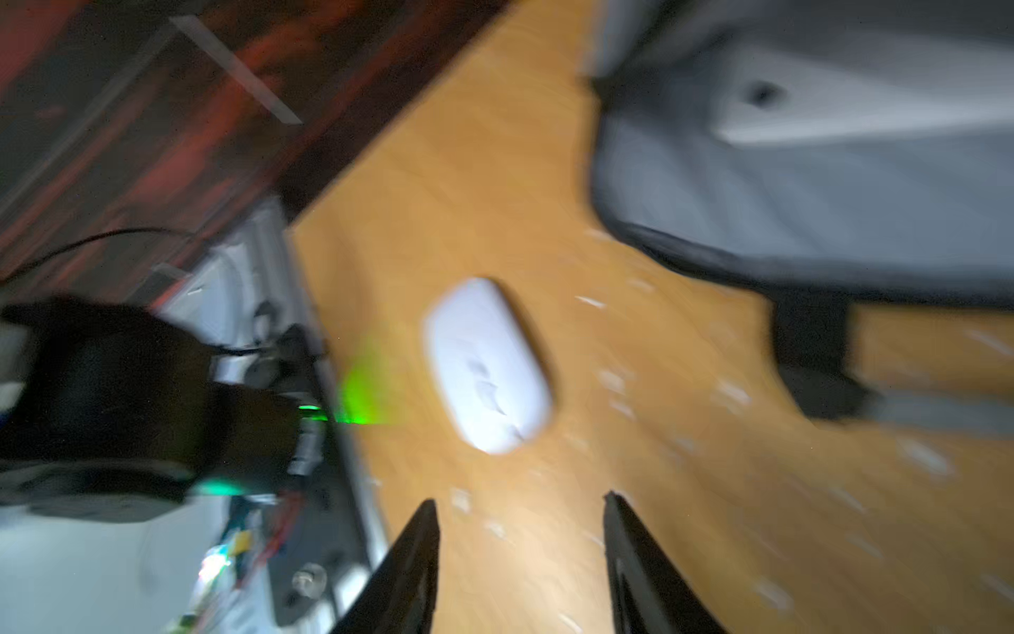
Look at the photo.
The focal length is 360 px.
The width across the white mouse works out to 0.06 m.
